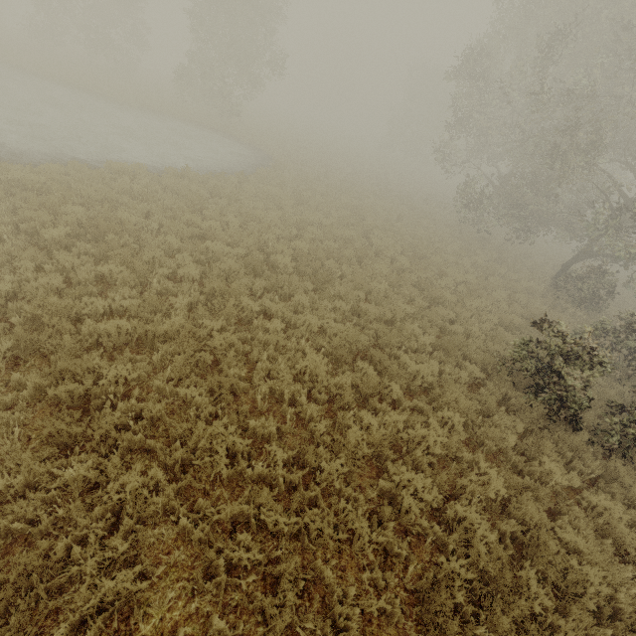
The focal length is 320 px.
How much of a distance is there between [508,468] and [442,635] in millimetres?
3631

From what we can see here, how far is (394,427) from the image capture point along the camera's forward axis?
616 cm

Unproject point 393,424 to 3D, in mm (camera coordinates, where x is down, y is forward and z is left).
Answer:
(2055, 6117, -1443)

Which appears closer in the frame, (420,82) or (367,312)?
(367,312)

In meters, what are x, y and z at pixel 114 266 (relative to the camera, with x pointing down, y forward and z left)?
(-1.16, 7.20, 4.60)

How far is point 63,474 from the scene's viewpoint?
399 centimetres

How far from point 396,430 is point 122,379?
490 cm

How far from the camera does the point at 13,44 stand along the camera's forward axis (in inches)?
1036

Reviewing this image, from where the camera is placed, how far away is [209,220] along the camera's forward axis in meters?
11.1

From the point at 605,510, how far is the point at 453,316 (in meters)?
6.17

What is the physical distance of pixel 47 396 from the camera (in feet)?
14.7

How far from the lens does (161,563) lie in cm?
380

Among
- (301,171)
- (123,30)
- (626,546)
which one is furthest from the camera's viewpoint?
(123,30)

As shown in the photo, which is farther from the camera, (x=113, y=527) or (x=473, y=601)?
(x=473, y=601)

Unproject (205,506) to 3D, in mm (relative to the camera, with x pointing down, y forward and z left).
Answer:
(2510, 4238, 1503)

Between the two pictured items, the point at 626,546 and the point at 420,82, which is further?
the point at 420,82

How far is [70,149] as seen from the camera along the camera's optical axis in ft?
44.2

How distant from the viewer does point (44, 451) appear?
4.20 metres

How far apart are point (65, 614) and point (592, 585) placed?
691cm

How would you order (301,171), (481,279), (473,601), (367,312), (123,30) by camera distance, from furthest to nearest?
(123,30), (301,171), (481,279), (367,312), (473,601)

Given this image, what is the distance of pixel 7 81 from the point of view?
1900 centimetres

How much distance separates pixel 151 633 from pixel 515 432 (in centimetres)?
742
